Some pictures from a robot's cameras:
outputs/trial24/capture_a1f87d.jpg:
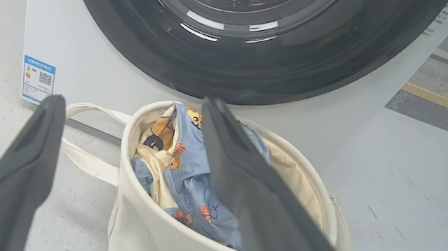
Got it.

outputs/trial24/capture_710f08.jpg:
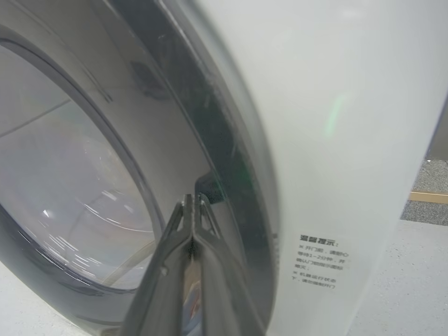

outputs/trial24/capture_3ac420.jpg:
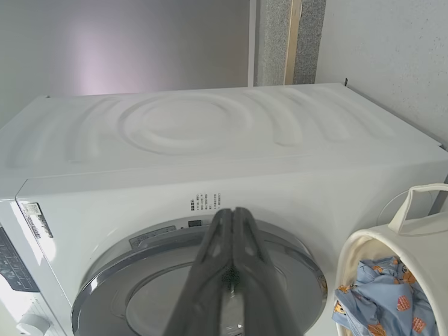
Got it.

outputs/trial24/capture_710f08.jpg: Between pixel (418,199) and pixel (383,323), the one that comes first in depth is pixel (383,323).
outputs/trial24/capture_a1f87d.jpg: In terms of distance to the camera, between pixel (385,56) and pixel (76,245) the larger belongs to pixel (76,245).
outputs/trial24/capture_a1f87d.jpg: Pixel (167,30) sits 491mm from the camera.
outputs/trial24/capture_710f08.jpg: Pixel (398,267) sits 685mm from the camera.
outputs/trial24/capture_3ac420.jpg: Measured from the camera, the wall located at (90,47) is 1194mm away.
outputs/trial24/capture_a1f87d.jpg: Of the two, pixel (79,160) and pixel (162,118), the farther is pixel (162,118).
